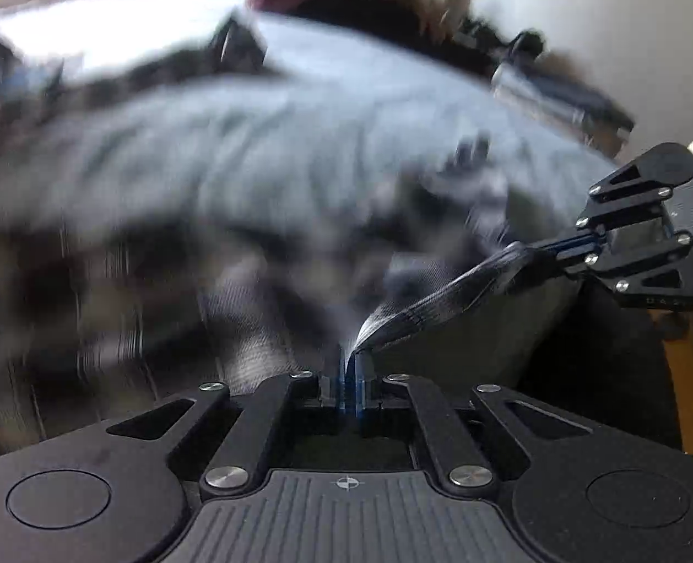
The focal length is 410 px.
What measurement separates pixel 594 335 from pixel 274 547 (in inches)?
14.21

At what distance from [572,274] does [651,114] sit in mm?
1583

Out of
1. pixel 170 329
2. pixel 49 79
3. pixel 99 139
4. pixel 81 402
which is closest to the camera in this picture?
pixel 81 402

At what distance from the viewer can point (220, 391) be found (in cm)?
9.2

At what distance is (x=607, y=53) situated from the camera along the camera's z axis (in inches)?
49.51

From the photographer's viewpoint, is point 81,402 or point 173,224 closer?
point 81,402

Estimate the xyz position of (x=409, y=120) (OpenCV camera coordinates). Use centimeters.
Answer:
(7.7, -19.7, 47.9)

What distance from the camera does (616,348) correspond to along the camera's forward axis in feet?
1.038

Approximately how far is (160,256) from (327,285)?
0.105 m

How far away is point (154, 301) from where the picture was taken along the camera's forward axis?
0.213 meters

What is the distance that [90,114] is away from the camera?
13.53 inches

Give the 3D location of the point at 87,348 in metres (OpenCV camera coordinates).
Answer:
(-0.134, 0.036, 0.183)

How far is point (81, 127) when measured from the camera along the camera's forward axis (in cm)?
32.5

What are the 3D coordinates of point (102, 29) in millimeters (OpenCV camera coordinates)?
(-539, -545, 664)

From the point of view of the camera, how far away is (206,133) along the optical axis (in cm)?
35.7

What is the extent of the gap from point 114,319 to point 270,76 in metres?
0.443

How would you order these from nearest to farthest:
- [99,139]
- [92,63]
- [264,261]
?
[264,261] → [99,139] → [92,63]

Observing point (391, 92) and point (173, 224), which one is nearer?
point (173, 224)

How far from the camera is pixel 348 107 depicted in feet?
1.544

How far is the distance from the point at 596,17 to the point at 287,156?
5.610ft

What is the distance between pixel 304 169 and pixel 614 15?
1705mm

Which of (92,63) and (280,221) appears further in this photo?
(92,63)

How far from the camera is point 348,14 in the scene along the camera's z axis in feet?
2.942
